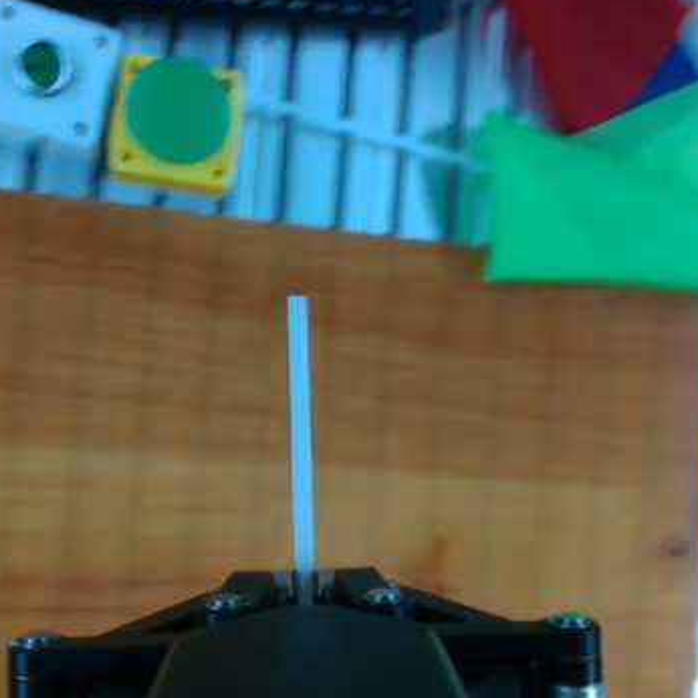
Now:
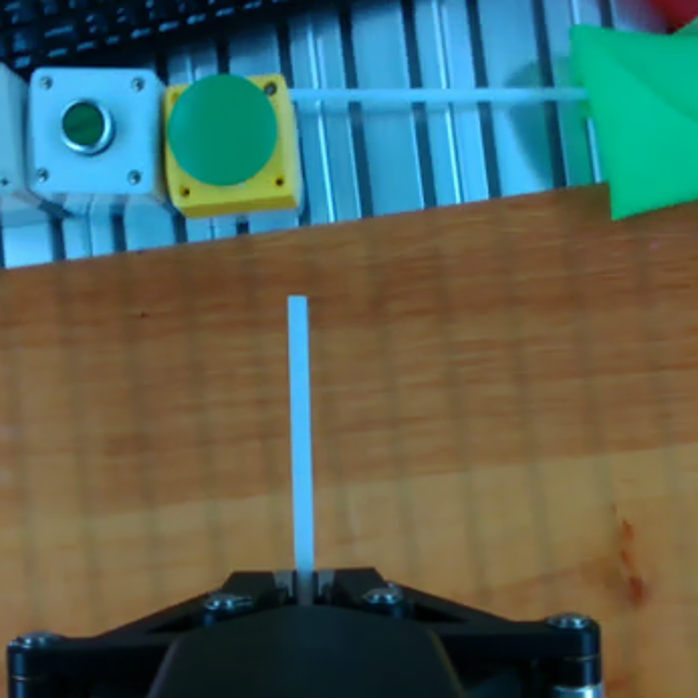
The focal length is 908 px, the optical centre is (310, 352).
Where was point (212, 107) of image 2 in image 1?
[172, 86]
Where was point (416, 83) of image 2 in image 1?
[346, 114]
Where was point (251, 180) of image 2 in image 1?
[196, 164]
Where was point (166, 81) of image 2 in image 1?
[123, 45]
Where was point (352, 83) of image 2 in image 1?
[288, 97]
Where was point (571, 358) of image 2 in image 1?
[426, 389]
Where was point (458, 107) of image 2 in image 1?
[378, 147]
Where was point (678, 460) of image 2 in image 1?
[492, 495]
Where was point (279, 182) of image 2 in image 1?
[218, 172]
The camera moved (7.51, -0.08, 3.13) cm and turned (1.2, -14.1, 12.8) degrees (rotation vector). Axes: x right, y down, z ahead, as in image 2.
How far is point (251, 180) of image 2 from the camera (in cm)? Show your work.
In image 1: (196, 164)
Lens distortion: small
With the camera's turn undone = (196, 164) rotated by (-1.2, 14.1, -12.8) degrees = (382, 189)
Disparity in x = 382 − 251 = 131 px
Pixels from centre = 382 − 310 = 72 px
Depth = (focal length × move right − pixels from centre × move ahead) ÷ disparity = (908 × 7.51 − 72 × 3.13) ÷ 131 = (6819.08 − 225.36) ÷ 131 = 6593.72 ÷ 131 = 50.3 cm
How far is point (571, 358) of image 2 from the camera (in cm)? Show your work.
In image 1: (426, 389)
Lens distortion: small
With the camera's turn undone = (426, 389) rotated by (-1.2, 14.1, -12.8) degrees = (672, 357)
Disparity in x = 672 − 571 = 101 px
Pixels from centre = 672 − 310 = 362 px
Depth = (focal length × move right − pixels from centre × move ahead) ÷ disparity = (908 × 7.51 − 362 × 3.13) ÷ 101 = (6819.08 − 1133.06) ÷ 101 = 5686.02 ÷ 101 = 56.3 cm
